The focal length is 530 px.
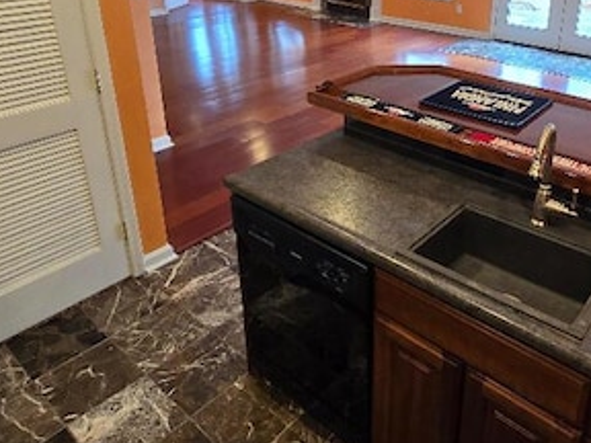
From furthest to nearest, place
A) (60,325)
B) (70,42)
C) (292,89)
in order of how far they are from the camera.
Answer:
(292,89)
(60,325)
(70,42)

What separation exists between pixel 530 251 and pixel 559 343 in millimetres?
452

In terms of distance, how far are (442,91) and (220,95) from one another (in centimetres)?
356

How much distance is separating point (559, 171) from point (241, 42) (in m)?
6.12

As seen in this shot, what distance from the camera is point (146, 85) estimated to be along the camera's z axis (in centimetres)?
396

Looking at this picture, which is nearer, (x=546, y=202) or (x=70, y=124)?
(x=546, y=202)

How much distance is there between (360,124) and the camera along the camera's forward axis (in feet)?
6.59

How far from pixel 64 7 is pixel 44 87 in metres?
0.33

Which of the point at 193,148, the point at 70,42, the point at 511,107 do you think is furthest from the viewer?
the point at 193,148

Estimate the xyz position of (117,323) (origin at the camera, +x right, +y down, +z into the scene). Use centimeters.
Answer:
(-77, 42, 268)

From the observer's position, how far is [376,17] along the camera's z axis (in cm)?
794

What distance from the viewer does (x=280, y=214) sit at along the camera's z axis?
1.67m

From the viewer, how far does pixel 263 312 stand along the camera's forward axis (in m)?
2.04

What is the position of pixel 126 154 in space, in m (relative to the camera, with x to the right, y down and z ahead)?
(-0.76, -0.34, 2.60)

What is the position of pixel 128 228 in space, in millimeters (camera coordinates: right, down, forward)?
(-781, -2, 2785)

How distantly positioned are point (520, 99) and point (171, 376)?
1.78 meters

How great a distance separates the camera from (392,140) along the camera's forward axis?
1918mm

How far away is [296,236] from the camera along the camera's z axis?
5.43 ft

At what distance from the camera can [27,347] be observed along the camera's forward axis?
8.54ft

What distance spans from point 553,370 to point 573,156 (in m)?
0.67

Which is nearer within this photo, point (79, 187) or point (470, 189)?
point (470, 189)

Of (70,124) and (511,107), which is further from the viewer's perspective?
(70,124)

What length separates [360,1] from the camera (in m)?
7.99
